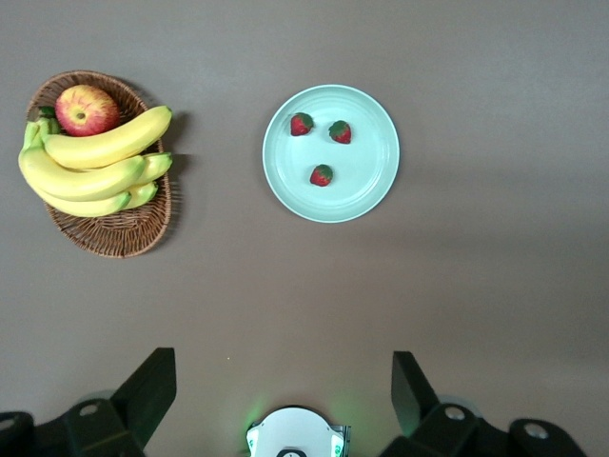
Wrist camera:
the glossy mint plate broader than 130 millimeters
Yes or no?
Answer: yes
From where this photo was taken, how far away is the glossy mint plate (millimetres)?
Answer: 561 millimeters
